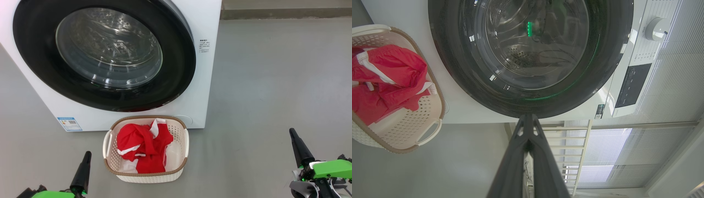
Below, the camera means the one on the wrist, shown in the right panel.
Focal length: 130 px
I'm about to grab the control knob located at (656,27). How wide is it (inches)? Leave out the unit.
2.1
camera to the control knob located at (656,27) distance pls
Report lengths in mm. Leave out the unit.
315
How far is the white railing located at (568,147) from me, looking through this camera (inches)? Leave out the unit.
69.5
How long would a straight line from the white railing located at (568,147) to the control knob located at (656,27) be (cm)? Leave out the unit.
169.9
